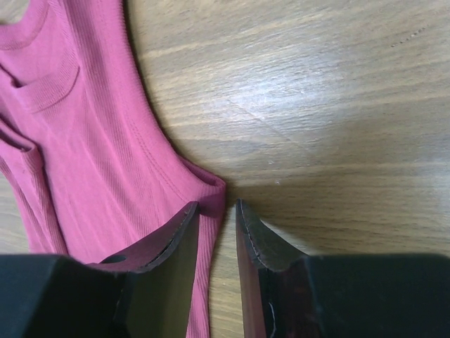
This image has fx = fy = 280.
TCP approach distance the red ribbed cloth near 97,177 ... 5 centimeters
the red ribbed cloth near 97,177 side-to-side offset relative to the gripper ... 9 centimeters to the left
